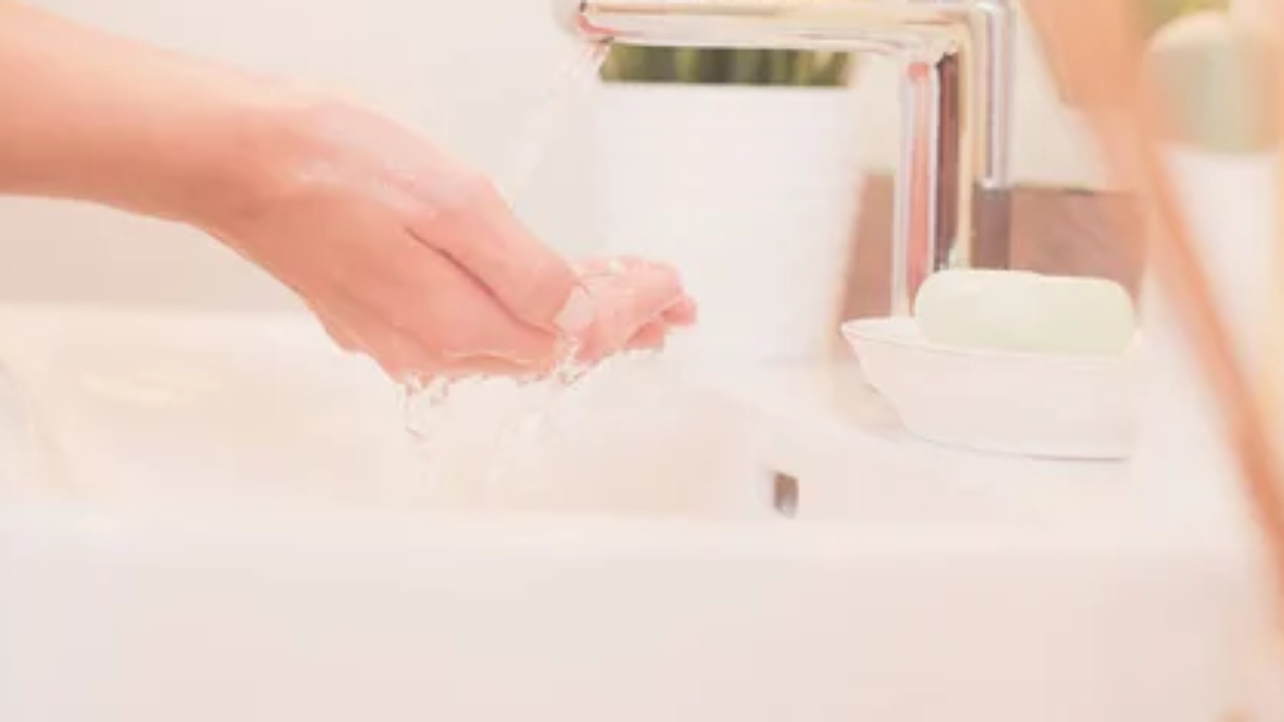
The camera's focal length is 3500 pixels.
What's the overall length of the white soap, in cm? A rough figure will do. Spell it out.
eight centimetres
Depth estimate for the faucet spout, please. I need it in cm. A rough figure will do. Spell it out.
one hundred fifty-two centimetres
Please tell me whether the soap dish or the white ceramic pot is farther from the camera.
the white ceramic pot
